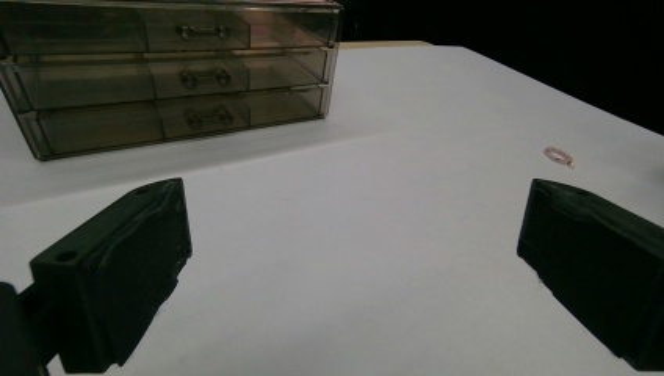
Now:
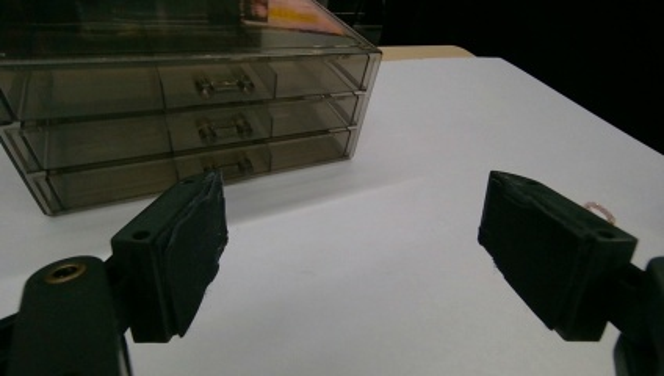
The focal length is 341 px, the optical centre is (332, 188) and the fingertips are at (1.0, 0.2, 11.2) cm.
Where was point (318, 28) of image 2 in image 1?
out of view
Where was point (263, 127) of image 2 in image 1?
[241, 79]
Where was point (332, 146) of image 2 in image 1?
[307, 105]
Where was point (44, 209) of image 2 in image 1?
[34, 152]
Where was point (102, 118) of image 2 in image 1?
[90, 57]
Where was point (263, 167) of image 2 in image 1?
[243, 122]
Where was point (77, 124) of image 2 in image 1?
[67, 62]
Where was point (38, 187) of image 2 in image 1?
[29, 128]
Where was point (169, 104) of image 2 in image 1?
[152, 45]
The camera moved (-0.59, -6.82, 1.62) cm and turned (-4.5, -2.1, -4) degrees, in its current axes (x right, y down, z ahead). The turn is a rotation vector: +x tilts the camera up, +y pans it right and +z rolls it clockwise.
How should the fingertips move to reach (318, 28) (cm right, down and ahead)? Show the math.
In image 1: out of view, so can't triangulate
Estimated depth ≈ 27.9 cm
Right of the camera = (x - centre x) * depth / focal length = (318 - 332) * 27.9 / 341 = -1.1 cm
Down from the camera = (y - centre y) * depth / focal length = (28 - 188) * 27.9 / 341 = -13.1 cm
Offset = (right, down, depth) - fingertips = (-1.1, -13.1, 27.9) - (1.0, 0.2, 11.2) = (-2.1, -13.3, 16.7) cm
Between the fingers? no
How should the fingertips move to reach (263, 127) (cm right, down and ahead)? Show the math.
In image 1: (241, 79)
Lens distortion: small
Corrected for the turn = (241, 79) rotated by (4.5, 2.1, 4) degrees = (261, 44)
Disparity in y = 44 - 127 = -83 px
Pixels from centre = 44 - 188 = -144 px
Depth = (focal length * move down - pixels from centre * move ahead) / disparity = (341 * (-6.82) - (-144) * 1.62) / (-83) = (-2325.62 - (-233.28)) / (-83) = -2092.34 / (-83) = 25.2 cm
Right of the camera = (x - centre x) * depth / focal length = (263 - 332) * 25.2 / 341 = -5.1 cm
Down from the camera = (y - centre y) * depth / focal length = (127 - 188) * 25.2 / 341 = -4.5 cm
Offset = (right, down, depth) - fingertips = (-5.1, -4.5, 25.2) - (1.0, 0.2, 11.2) = (-6.1, -4.7, 14.0) cm
Between the fingers? no
